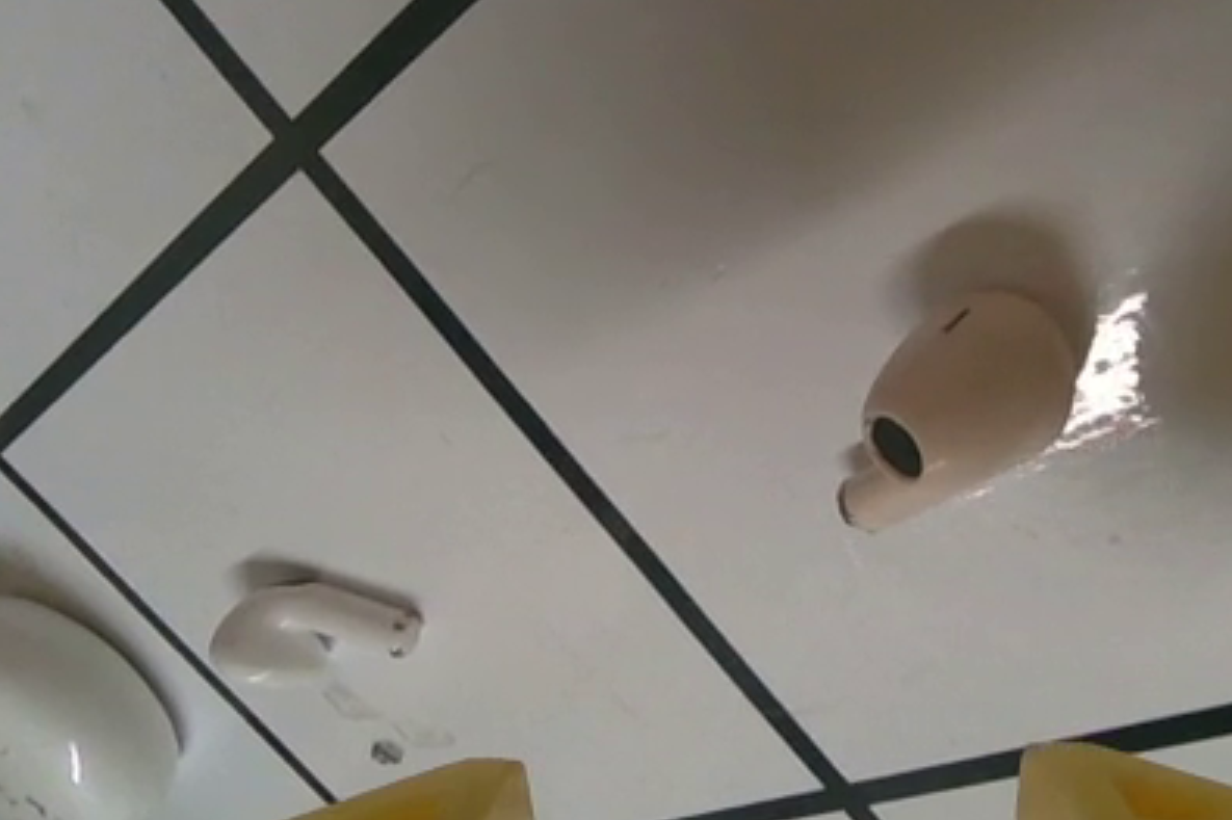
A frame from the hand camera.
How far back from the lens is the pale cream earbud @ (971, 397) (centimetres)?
About 9.7 centimetres.
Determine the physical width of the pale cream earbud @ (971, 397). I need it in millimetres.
About 13 millimetres.
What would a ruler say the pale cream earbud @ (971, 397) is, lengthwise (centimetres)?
About 1.9 centimetres.
